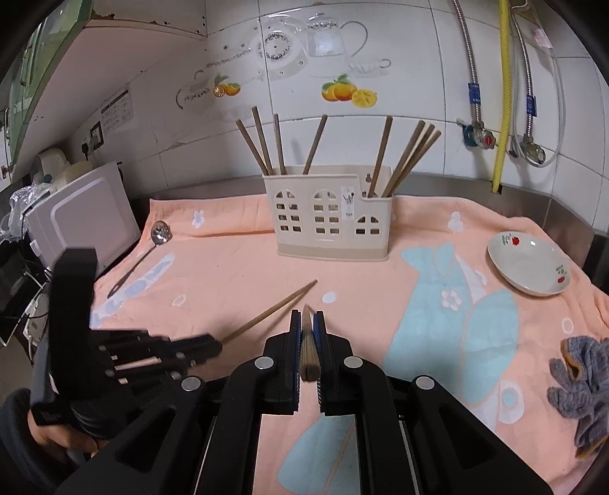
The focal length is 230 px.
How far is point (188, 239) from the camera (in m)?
0.517
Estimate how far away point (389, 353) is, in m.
0.227
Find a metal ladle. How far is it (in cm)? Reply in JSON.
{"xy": [161, 236], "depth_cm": 51.9}
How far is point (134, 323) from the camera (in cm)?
29.5
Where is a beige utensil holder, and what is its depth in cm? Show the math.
Location: (322, 215)
Edges: (271, 213), (391, 213)
Size in the image = 391 - 271 = 120 px
True size: about 18.8 cm
Depth = focal length * true size / size in the image = 230 * 18.8 / 120 = 36.0 cm
